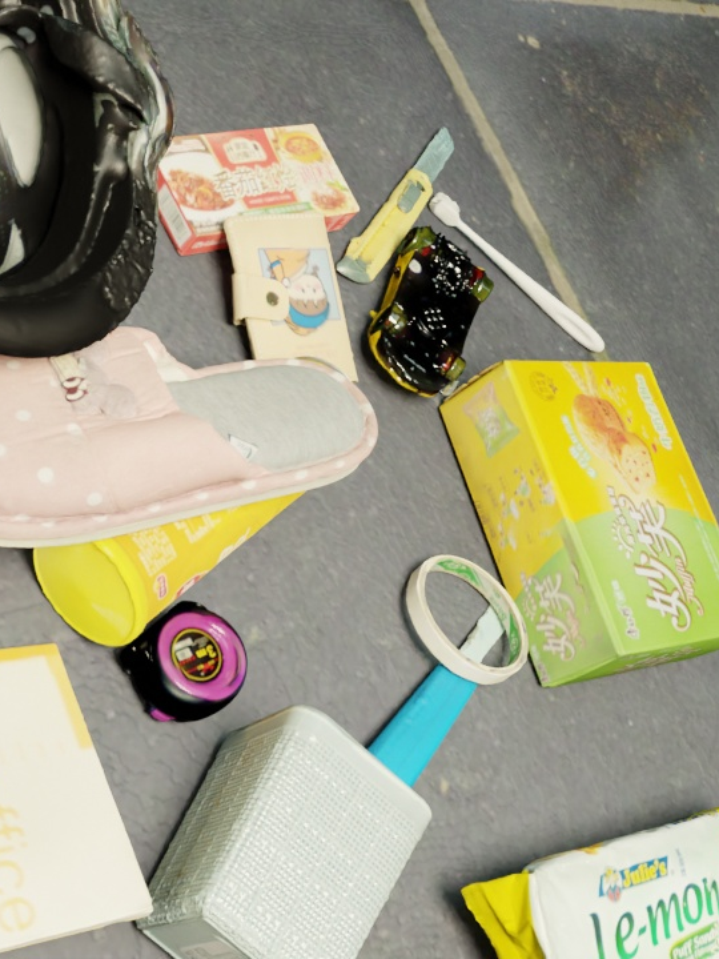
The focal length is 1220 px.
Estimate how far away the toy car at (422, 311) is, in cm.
84.6
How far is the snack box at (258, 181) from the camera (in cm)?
82.0
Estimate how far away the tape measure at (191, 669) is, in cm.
63.3
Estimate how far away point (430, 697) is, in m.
0.71
